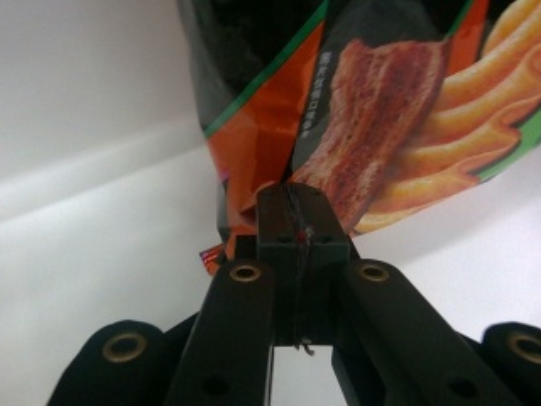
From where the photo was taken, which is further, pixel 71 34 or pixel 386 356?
pixel 71 34

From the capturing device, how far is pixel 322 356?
136 millimetres

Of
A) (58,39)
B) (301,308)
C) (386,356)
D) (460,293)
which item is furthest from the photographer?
(460,293)

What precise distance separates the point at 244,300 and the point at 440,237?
119 mm

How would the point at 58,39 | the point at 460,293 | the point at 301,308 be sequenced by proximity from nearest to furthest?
the point at 301,308 < the point at 58,39 < the point at 460,293

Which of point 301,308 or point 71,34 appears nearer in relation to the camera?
point 301,308

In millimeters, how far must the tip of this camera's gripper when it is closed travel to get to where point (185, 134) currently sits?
83

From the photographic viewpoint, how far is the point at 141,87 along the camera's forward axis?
149mm

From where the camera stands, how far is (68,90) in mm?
137

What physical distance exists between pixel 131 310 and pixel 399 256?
11.0cm

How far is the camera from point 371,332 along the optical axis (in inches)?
2.44

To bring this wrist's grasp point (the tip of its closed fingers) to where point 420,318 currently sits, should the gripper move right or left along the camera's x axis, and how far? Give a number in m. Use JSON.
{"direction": "right", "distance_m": 0.020}

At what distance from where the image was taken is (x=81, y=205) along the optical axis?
0.522ft

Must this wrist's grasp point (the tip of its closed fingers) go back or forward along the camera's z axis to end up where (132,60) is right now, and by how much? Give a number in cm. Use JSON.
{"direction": "forward", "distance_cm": 2.6}

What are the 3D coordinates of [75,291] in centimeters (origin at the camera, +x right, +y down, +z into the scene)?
(-7.8, 3.6, 14.3)

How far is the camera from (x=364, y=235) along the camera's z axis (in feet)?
0.515

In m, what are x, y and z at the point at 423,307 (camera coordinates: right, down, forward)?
(0.027, 0.018, 0.065)

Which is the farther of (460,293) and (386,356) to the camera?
(460,293)

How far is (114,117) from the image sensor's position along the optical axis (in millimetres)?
155

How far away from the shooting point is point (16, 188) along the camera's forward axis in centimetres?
16.0

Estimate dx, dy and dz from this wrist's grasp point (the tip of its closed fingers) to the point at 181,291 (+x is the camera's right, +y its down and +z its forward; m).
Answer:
(-0.040, 0.033, 0.033)

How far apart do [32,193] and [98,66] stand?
0.068m

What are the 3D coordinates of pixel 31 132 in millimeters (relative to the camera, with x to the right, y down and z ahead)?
(-98, -29, 145)

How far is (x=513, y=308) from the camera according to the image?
5.77 inches

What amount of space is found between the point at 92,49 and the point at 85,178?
0.060 meters

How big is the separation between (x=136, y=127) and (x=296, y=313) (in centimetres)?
12.0

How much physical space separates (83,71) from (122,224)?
0.205ft
